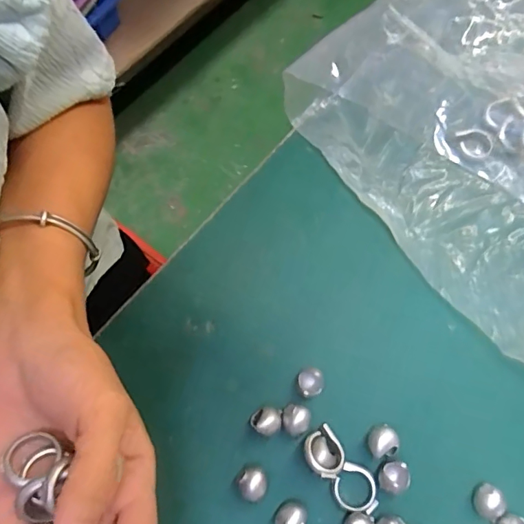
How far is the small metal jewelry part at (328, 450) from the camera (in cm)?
25.5
